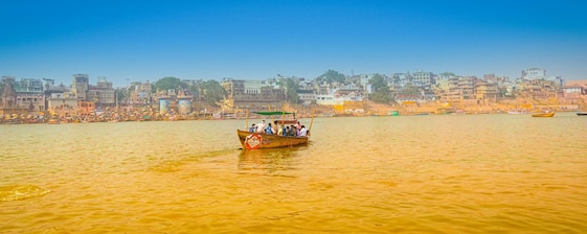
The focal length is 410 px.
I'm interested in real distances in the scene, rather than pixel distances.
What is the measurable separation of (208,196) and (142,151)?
1425 cm

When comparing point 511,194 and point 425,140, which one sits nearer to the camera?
point 511,194

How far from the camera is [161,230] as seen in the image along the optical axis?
6448mm

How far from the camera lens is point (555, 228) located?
19.7 feet

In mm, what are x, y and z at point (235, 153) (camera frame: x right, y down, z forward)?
(-2777, 1746, 19824)

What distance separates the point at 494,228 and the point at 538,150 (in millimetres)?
13425

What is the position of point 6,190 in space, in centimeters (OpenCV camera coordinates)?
(-699, 180, 1005)

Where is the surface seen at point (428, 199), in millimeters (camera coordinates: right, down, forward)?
(2717, 1654, 8241)

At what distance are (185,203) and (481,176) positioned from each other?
7674mm

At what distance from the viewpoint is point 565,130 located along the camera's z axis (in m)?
33.6

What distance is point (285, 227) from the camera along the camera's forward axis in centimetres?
648

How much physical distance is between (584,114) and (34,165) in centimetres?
8645

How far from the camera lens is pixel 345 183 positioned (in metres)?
10.4

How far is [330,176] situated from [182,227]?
5891mm

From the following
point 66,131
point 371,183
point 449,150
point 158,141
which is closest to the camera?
point 371,183

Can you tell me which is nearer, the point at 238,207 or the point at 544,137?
the point at 238,207

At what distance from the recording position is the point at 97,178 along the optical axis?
12517mm

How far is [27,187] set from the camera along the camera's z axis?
1037cm

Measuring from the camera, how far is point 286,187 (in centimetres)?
1017

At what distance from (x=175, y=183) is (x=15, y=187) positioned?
388 centimetres

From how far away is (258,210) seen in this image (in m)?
7.66

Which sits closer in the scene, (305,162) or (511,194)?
(511,194)

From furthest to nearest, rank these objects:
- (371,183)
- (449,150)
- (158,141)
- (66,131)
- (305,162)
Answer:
(66,131) → (158,141) → (449,150) → (305,162) → (371,183)
